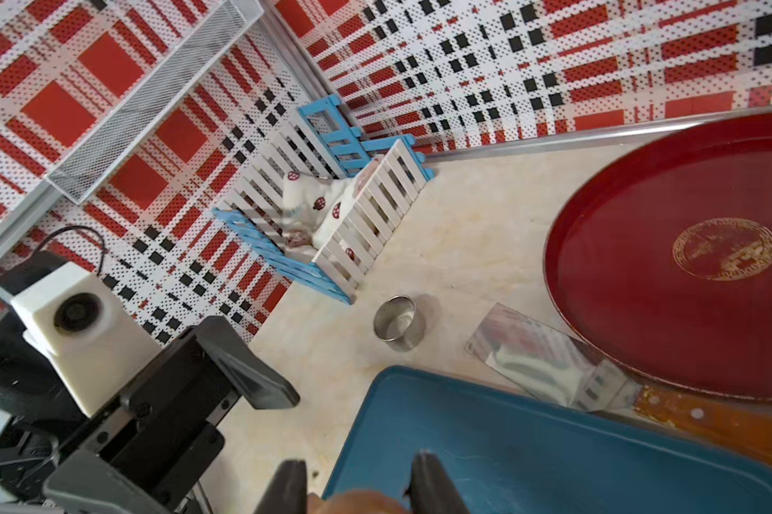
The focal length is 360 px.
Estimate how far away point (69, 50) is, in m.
0.570
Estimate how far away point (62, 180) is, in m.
0.574
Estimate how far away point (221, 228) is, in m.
0.766
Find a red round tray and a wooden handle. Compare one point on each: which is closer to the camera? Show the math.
Red round tray: pixel (708, 244), depth ~ 35.0 cm
Wooden handle: pixel (715, 416), depth ~ 22.9 cm
Compare the depths: 22.9 < 35.0
Closer to the camera: wooden handle
